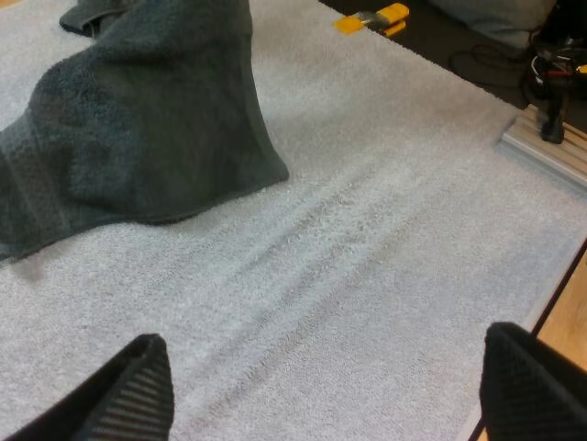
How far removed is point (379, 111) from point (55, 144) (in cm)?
33.4

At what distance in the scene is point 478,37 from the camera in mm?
1235

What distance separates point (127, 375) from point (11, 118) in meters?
0.517

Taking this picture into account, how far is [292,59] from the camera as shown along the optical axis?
0.659 meters

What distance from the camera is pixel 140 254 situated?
443 millimetres

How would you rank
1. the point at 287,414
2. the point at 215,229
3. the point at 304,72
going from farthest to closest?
the point at 304,72
the point at 215,229
the point at 287,414

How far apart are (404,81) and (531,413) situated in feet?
2.044

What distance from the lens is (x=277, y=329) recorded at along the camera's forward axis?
41.8 cm

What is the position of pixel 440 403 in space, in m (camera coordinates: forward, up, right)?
(0.400, -0.123, 0.095)

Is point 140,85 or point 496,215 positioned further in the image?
point 496,215

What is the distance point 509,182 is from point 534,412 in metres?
0.526

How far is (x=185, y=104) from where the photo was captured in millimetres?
461

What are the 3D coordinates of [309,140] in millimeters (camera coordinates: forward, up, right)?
(569, 92, 3)

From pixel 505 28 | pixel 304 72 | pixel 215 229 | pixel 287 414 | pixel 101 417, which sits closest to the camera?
pixel 101 417

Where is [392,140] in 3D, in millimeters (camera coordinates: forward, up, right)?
(590, 95, 90)

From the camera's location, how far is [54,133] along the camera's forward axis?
447 millimetres

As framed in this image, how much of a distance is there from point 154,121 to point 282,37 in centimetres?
29.4

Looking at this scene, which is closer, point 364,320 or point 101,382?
point 101,382

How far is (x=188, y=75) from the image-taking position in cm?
45.0

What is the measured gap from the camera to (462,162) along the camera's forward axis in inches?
22.97

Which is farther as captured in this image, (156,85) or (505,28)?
(505,28)

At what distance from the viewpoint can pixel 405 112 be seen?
62.6cm
